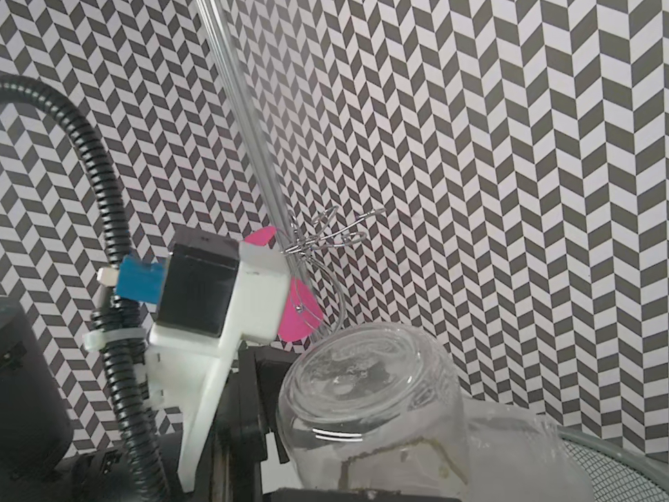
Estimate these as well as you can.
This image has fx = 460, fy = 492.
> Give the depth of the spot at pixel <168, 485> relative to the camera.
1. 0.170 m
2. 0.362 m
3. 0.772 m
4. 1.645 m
1
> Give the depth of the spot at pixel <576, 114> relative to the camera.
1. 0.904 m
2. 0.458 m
2
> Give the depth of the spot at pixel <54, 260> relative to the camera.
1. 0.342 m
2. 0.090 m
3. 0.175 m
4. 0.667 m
4
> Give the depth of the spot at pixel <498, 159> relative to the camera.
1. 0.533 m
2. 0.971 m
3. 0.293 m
1
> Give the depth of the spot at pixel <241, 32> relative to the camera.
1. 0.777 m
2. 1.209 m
1
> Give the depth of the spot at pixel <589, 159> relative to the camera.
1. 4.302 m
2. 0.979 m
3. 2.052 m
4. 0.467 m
4
